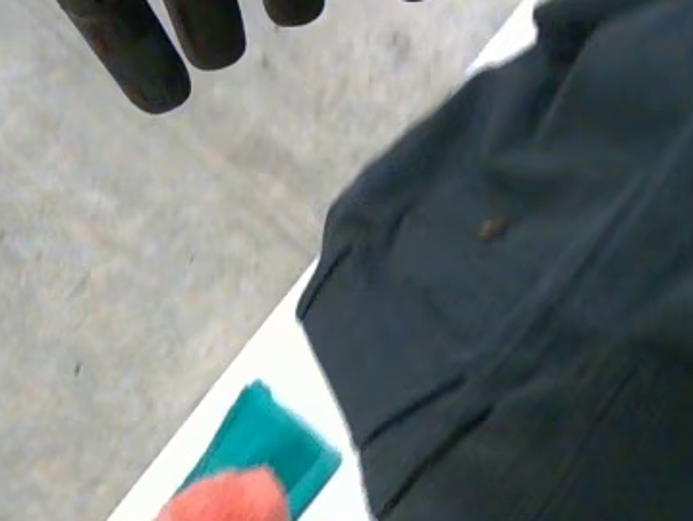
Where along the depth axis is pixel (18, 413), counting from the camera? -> 632 mm
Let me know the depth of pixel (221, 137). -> 696 mm
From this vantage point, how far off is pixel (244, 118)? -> 703 mm
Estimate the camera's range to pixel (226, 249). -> 698 mm
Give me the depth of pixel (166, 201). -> 677 mm
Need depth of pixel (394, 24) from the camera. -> 757 mm
